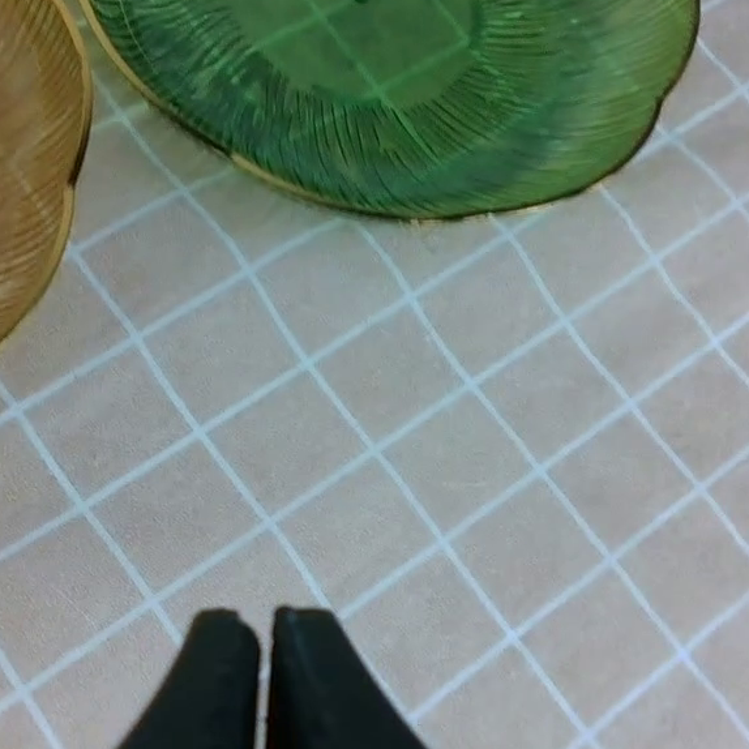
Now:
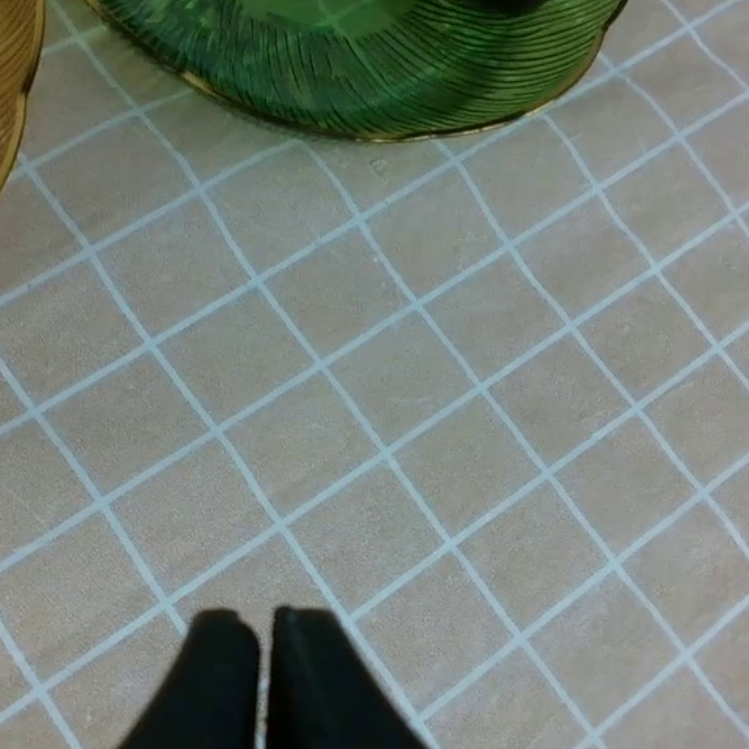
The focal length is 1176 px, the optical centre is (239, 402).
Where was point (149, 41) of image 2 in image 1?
[193, 121]
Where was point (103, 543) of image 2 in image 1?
[155, 644]
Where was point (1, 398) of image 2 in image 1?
[48, 493]
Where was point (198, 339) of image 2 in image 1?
[248, 426]
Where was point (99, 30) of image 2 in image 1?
[142, 108]
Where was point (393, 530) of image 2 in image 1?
[453, 623]
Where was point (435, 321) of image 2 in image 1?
[490, 401]
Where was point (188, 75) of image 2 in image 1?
[234, 155]
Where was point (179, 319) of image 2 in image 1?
[228, 405]
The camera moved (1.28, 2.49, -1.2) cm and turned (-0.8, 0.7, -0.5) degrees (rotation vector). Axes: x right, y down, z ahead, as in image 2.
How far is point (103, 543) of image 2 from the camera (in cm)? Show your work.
Match in image 1: (155, 644)
Lens distortion: small
Corrected for the turn = (155, 644) rotated by (0.8, -0.7, 0.5) degrees = (139, 626)
Disparity in y = 626 - 543 = 83 px
Pixels from centre = 626 - 402 = 224 px
Depth = (focal length * move down - pixels from centre * move ahead) / disparity = (1176 * 2.49 - 224 * (-1.2)) / 83 = (2928.24 - (-268.8)) / 83 = 3197.04 / 83 = 38.5 cm
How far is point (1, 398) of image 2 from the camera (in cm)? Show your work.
Match in image 1: (48, 493)
Lens distortion: small
Corrected for the turn = (48, 493) rotated by (0.8, -0.7, 0.5) degrees = (33, 475)
Disparity in y = 475 - 398 = 77 px
Pixels from centre = 475 - 402 = 73 px
Depth = (focal length * move down - pixels from centre * move ahead) / disparity = (1176 * 2.49 - 73 * (-1.2)) / 77 = (2928.24 - (-87.6)) / 77 = 3015.84 / 77 = 39.2 cm
